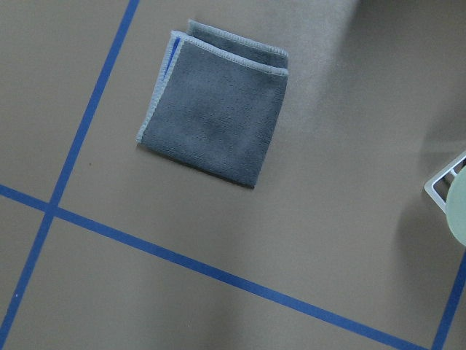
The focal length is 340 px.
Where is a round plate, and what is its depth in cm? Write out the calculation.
Location: (452, 208)
Endpoints: (455, 176), (455, 238)
Apparent size = 238 - 176 = 62 px
True size ≈ 4.8 cm
Depth = focal length * true size / apparent size = 340 * 4.8 / 62 = 26.3 cm
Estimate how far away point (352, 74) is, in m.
0.33
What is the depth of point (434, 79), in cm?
32.9
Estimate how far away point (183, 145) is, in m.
0.33
